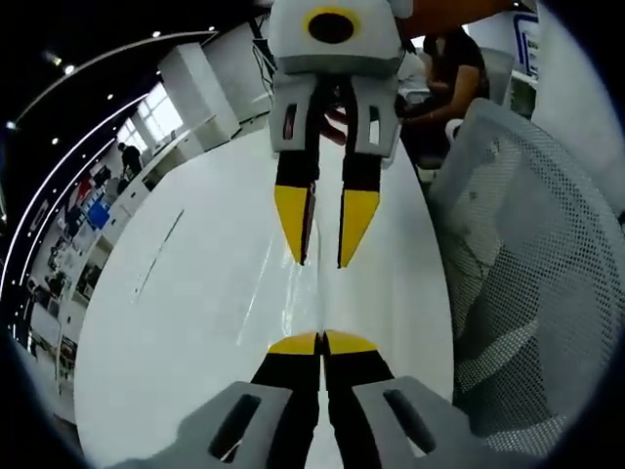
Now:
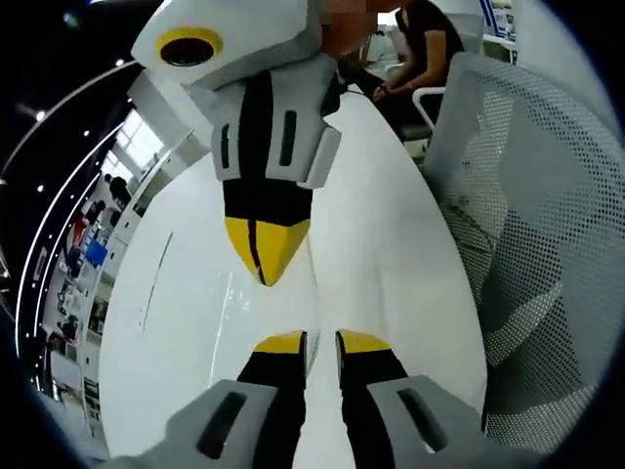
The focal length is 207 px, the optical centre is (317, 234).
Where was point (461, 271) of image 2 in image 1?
[445, 288]
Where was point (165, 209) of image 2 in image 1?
[178, 187]
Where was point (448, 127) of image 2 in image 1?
[456, 163]
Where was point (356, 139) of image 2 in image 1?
hidden
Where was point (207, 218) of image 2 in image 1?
[223, 202]
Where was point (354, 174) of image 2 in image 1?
hidden
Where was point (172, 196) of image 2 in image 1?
[187, 176]
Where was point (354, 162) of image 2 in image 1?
hidden
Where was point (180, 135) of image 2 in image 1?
[201, 117]
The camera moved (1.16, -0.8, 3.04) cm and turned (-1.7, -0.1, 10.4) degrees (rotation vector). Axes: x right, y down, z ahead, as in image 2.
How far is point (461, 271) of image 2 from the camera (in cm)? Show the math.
Same point in image 1: (445, 288)
Lens distortion: too large to triangulate
Depth by eye ≈ 15.8 cm
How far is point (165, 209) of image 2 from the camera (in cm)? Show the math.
Same point in image 1: (178, 187)
Lens distortion: too large to triangulate
Depth by eye ≈ 65.4 cm
